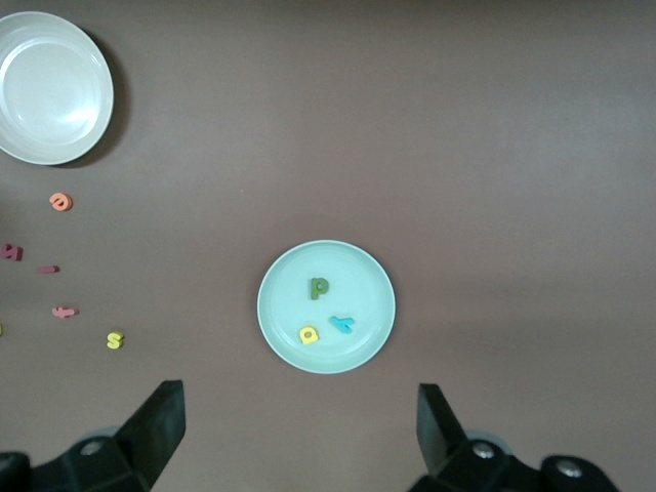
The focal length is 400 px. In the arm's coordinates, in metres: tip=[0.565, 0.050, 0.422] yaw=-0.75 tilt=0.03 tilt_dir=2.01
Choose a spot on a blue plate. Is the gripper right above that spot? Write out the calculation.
Blue plate: pixel (326, 306)
Spot straight below the gripper: (328, 258)
Error right in the image ≈ -0.004 m
Error up in the image ≈ -0.073 m
Image right, in the arm's axes = (cos(yaw), sin(yaw)) = (cos(-0.75), sin(-0.75)) = (0.732, -0.682)
Image up, in the arm's axes = (-sin(yaw), cos(yaw)) = (0.682, 0.732)
Move = error right × image right + error up × image up = -0.004 × (0.732, -0.682) + (-0.073) × (0.682, 0.732) = (-0.053, -0.051) m
Goal = tip + move = (0.565, 0.050) + (-0.053, -0.051) = (0.512, -0.001) m
Length of the move = √((-0.053)² + (-0.051)²) = 0.074 m
Lined up (within 0.02 m)? 0.074 ≥ 0.02, so no
